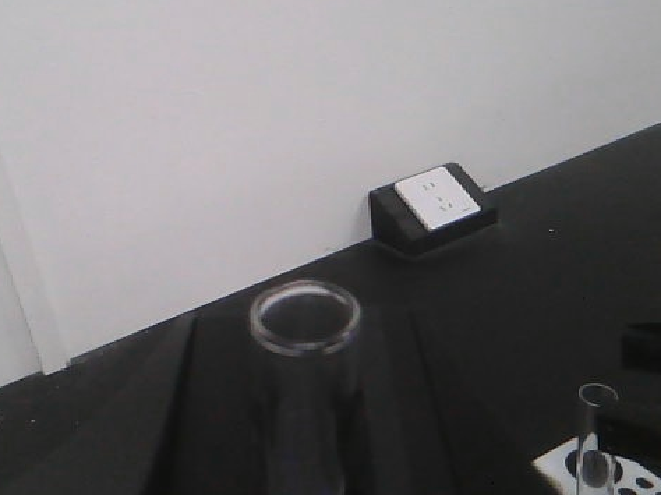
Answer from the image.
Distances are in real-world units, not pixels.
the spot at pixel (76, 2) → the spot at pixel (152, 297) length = 33.9 cm
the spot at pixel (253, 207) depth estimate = 83.6 cm
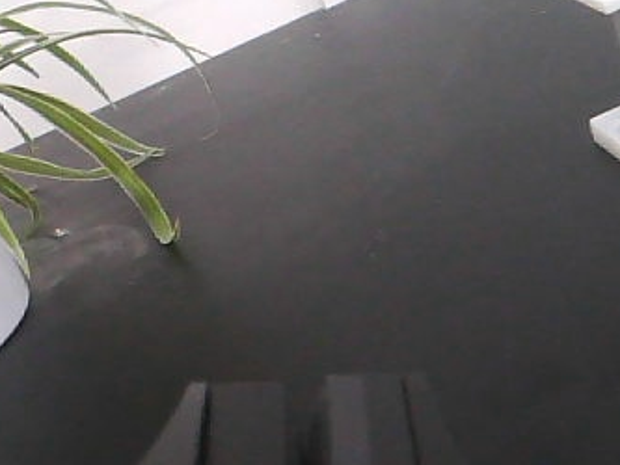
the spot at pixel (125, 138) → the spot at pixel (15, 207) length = 11.2 cm
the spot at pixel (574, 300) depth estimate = 38.6 cm
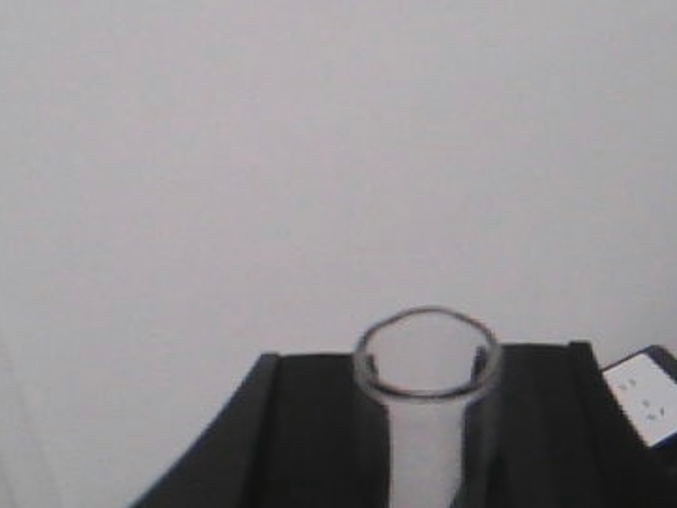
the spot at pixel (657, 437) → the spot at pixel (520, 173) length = 26.6 cm
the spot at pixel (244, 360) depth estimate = 74.8 cm
